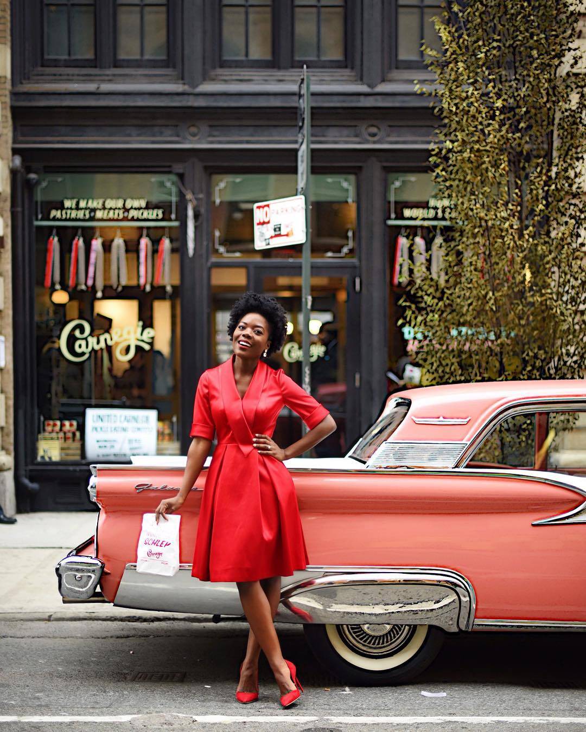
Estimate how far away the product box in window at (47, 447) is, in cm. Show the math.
Edge pixels: (48, 432), (48, 462)
True span ≈ 34.0 cm
Span in pixels = 462 - 432 = 30 px
Focal length ≈ 950 px
Distance = focal length * true span / span in pixels = 950 * 34.0 / 30 = 1076.7 cm
